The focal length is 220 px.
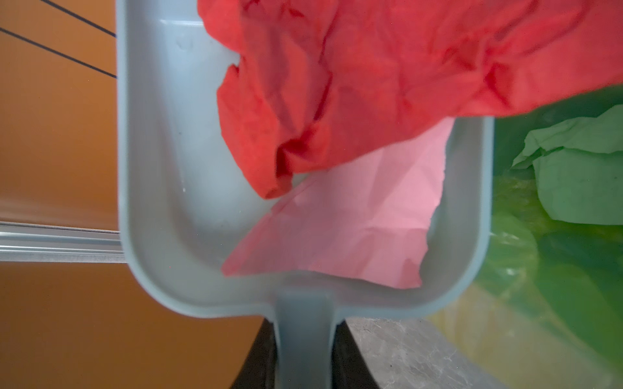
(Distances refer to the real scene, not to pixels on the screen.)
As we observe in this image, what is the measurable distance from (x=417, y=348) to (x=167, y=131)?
1.351 ft

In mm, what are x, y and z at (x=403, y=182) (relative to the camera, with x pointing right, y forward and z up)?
(38, 83, 3)

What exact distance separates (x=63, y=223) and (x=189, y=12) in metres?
0.472

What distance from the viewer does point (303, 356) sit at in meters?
0.073

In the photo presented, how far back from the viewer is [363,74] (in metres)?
0.077

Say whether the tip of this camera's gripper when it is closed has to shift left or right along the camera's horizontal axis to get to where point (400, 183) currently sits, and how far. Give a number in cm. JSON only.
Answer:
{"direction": "right", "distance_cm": 3.8}

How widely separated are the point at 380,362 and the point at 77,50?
53.2 cm

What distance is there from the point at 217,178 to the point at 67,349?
44.1 cm

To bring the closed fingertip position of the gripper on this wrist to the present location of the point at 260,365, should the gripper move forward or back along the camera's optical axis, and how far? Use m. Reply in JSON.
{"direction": "back", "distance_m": 0.025}

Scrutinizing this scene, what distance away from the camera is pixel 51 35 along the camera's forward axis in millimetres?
172

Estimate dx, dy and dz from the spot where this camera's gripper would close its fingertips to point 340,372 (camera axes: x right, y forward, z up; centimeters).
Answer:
(1.2, -2.8, 0.0)

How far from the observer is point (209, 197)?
10.1cm

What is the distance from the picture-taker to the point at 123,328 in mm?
374

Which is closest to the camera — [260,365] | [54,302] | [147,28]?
[260,365]

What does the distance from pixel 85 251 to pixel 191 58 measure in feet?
1.577

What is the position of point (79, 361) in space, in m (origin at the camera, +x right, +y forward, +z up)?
(-0.330, 0.321, -0.235)

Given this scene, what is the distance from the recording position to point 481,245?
7.0 cm

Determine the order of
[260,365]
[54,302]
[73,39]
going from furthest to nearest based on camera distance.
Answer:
1. [54,302]
2. [73,39]
3. [260,365]

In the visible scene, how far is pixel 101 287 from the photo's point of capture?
1.292 ft

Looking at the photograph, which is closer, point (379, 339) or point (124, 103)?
point (124, 103)

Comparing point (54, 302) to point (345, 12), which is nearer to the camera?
point (345, 12)

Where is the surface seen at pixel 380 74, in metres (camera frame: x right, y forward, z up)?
(0.027, 0.077, 0.039)

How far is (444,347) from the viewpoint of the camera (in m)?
0.305

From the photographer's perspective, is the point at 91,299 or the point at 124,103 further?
the point at 91,299

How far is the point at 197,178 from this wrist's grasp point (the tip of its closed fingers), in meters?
0.075

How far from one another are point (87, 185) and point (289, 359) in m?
0.403

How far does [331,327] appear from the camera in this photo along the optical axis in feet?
0.239
